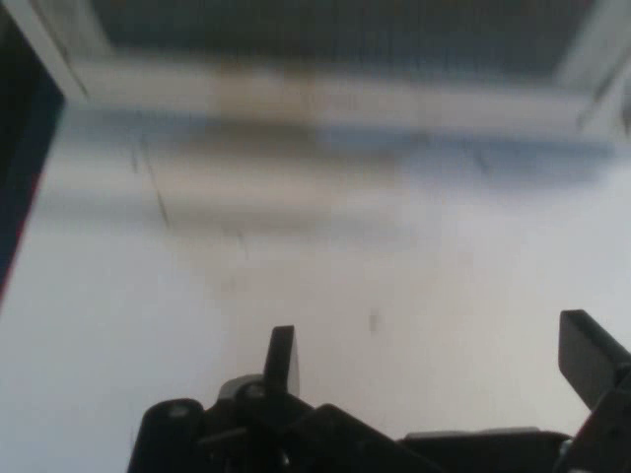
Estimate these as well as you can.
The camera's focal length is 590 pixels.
Input: Compute the norm of the vector from the surface at 214,239 to the surface at 67,367. Give it in millimeters. Digits only.
Output: 142
Input: What depth does the camera see the surface at 67,367 at? Give it in millimeters. Digits only.
Output: 441
Input: Find the distance between the surface at 214,239 and the camera. Give it in millimeters. Digits only.
Output: 477
Input: For the log: distance between the surface at 177,304 and the surface at 392,64? Give it in millimeters. Digits only.
Output: 246
Input: Estimate how far from the lens the surface at 177,304 is. Give it in millimeters. Digits only.
Output: 458
Input: From where this photo was taken, how far away is the surface at 105,154? Give it in millimeters. Digits only.
Output: 500
